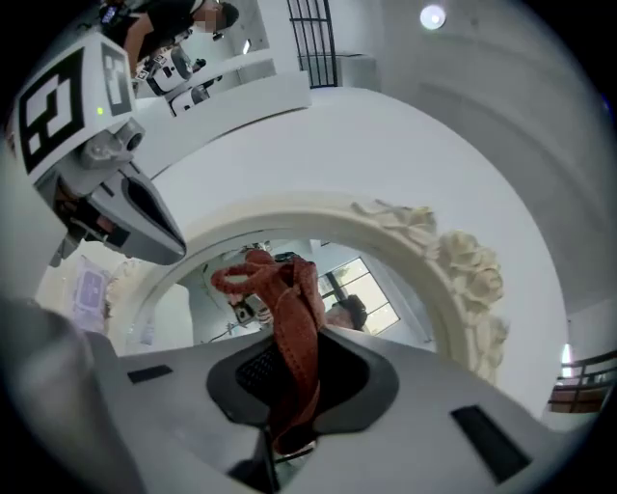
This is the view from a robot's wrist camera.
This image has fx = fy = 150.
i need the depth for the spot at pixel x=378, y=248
about 0.177 metres
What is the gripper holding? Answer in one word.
Cloth
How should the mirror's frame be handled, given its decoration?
Gently, avoiding pressure on the raised flowers.
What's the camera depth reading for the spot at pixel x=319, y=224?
about 0.195 metres
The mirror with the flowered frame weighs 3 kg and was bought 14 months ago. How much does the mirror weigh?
The mirror weighs 3 kg.
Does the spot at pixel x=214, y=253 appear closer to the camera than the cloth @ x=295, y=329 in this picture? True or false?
false
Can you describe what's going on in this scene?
A gripper is holding a bunched reddish-brown cloth in front of a mirror with a cream frame decorated with sculpted flowers. The mirror lies on a white surface, and another gripper with a black-and-white square marker is at the left. A person in dark clothing is near the top left, in a bright room with white walls.
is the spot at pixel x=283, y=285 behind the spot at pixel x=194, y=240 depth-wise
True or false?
false
